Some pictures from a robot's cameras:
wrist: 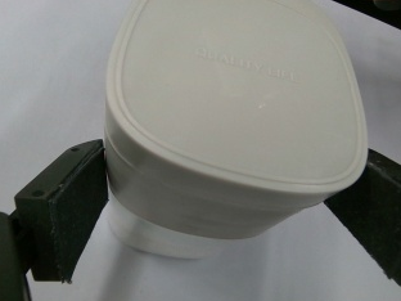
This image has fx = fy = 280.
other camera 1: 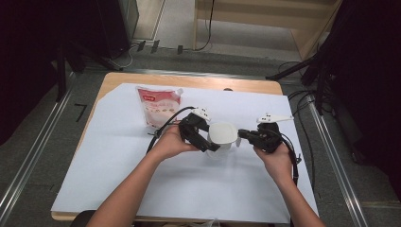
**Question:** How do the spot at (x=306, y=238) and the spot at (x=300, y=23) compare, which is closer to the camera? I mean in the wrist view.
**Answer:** The spot at (x=300, y=23)

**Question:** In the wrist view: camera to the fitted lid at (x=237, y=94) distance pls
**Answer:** Approx. 76mm

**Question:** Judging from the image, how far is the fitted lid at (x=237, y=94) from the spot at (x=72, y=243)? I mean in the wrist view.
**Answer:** Approx. 61mm

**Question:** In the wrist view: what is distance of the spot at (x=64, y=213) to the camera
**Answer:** Approx. 70mm

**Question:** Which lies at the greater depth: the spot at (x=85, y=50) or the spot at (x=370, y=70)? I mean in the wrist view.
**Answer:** The spot at (x=370, y=70)

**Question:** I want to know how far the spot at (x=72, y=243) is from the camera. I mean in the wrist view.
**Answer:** Approx. 75mm

